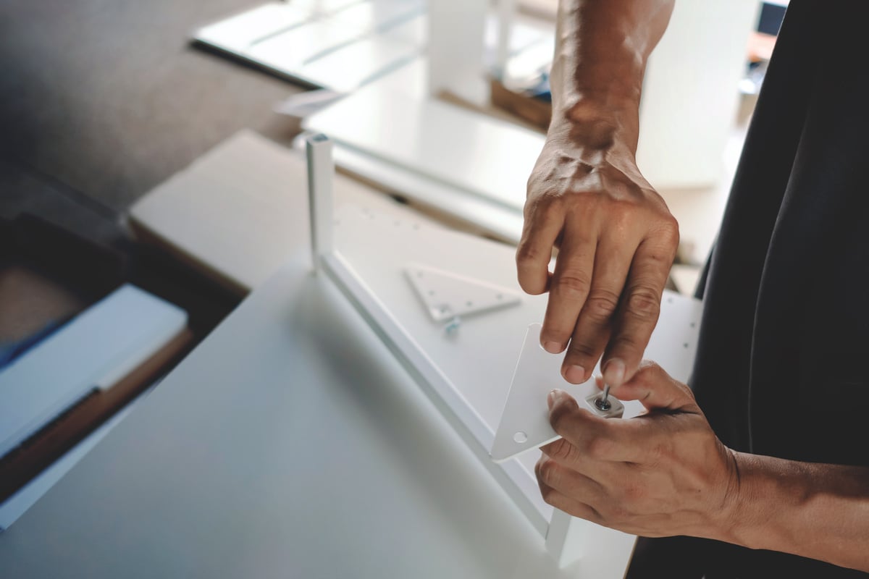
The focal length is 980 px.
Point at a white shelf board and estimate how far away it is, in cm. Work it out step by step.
Location: (435, 142)
Endpoints: (308, 117), (529, 169)
Size in pixels = sqrt((529 - 308)^2 + (169 - 117)^2) = 227 px
True size: about 28.2 cm
Distance = focal length * true size / size in pixels = 980 * 28.2 / 227 = 121.7 cm
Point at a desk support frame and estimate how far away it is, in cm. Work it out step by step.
Location: (424, 370)
Endpoints: (305, 142), (570, 561)
Size in pixels = sqrt((570 - 305)^2 + (561 - 142)^2) = 496 px
True size: about 33.7 cm
Distance = focal length * true size / size in pixels = 980 * 33.7 / 496 = 66.6 cm
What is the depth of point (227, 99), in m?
1.59
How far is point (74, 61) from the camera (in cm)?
171.7
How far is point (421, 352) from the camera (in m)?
0.68
